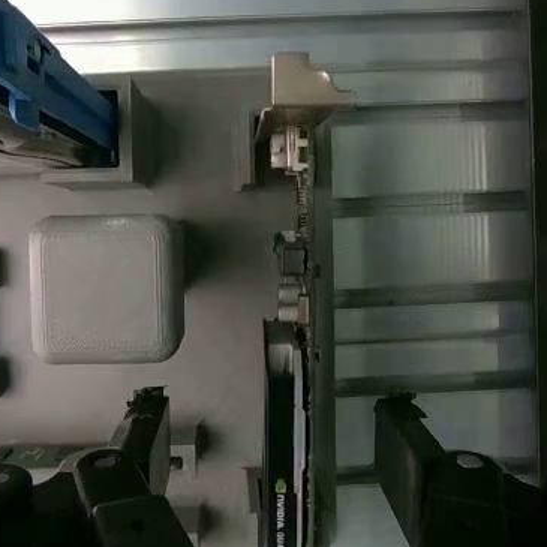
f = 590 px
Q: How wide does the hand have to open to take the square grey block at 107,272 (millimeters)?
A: 29
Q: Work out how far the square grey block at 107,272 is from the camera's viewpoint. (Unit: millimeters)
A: 112
